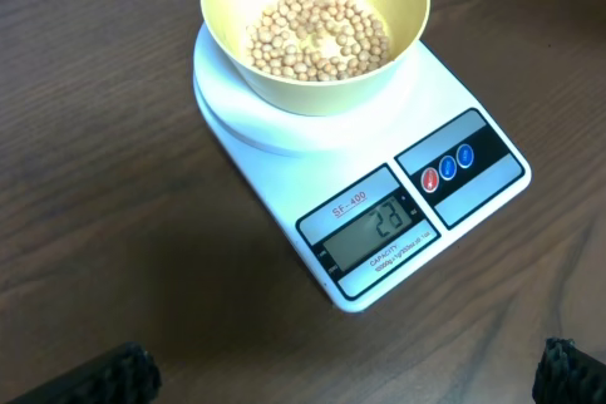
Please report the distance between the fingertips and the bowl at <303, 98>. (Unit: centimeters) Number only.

15.3

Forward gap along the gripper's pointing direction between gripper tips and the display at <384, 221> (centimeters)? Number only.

14.5

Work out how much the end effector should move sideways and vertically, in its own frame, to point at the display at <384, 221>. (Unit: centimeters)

2.1 to the right, then 3.0 down

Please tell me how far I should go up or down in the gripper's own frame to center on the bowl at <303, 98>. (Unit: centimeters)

3.9 up

